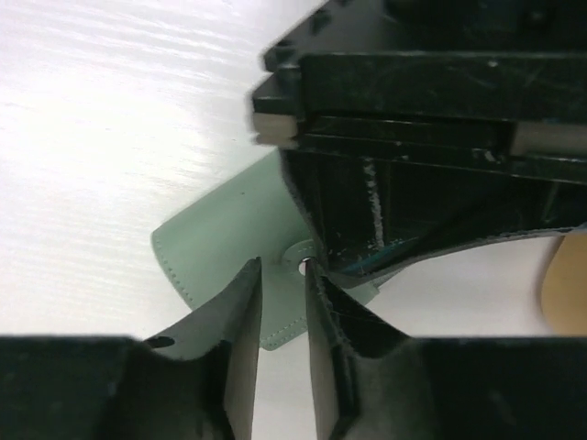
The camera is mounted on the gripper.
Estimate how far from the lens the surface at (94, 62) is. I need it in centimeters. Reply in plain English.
In camera coordinates, the surface at (94, 62) has a depth of 15 cm.
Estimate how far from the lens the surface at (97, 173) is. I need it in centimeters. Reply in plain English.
In camera coordinates, the surface at (97, 173) has a depth of 16 cm.
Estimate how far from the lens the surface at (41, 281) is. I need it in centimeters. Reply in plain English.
In camera coordinates, the surface at (41, 281) has a depth of 17 cm.
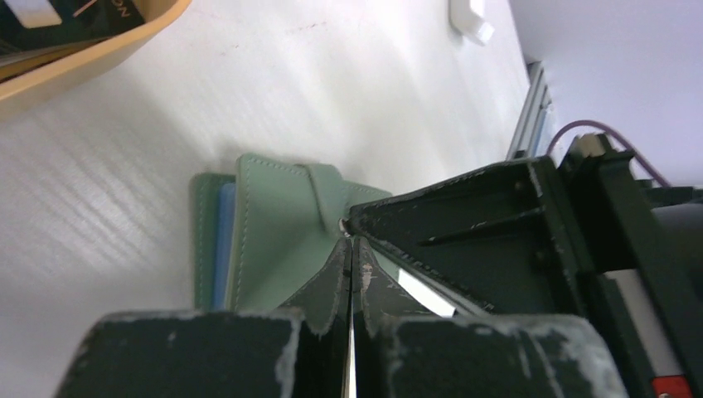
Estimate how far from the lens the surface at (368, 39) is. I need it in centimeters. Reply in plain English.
In camera coordinates, the surface at (368, 39) has a depth of 22 cm.
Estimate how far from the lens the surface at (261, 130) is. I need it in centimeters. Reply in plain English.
In camera coordinates, the surface at (261, 130) has a depth of 16 cm.
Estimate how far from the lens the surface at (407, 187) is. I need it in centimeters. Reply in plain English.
In camera coordinates, the surface at (407, 187) has a depth of 25 cm.
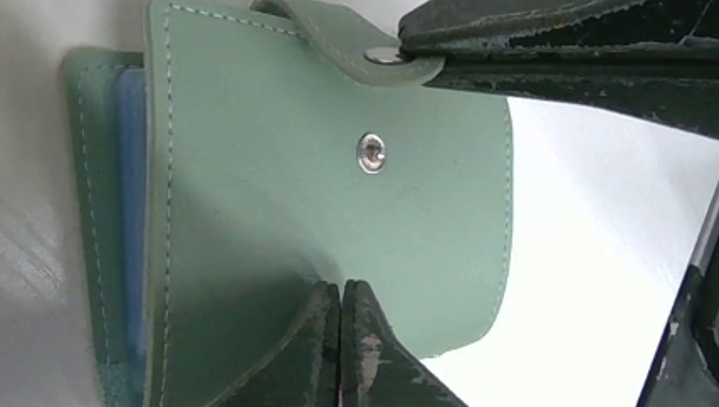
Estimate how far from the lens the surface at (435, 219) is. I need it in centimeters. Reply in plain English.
In camera coordinates, the surface at (435, 219) has a depth of 17 cm.
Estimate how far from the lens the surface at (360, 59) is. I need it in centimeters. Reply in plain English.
In camera coordinates, the surface at (360, 59) has a depth of 14 cm.
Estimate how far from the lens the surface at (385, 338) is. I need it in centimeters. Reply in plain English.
In camera coordinates, the surface at (385, 338) has a depth of 11 cm.
